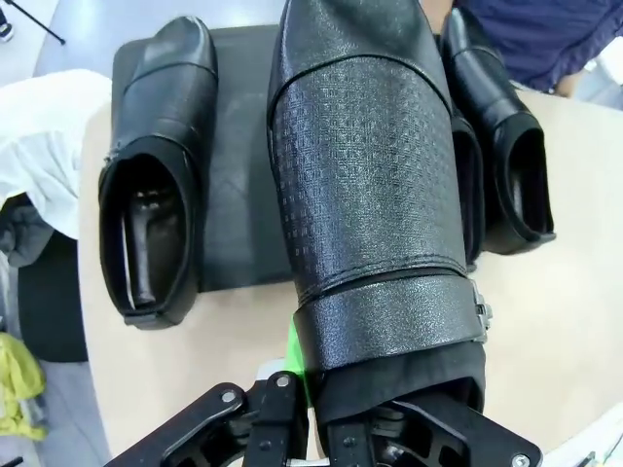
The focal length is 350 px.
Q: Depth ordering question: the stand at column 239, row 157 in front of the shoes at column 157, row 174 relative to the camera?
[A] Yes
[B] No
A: B
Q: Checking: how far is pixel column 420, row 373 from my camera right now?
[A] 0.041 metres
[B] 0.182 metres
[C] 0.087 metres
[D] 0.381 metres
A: C
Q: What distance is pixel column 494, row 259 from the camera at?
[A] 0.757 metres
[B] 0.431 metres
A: B
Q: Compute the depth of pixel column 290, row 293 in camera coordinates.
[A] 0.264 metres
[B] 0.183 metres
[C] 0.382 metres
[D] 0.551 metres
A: C
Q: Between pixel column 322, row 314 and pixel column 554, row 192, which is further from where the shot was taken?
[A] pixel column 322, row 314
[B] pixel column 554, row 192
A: B
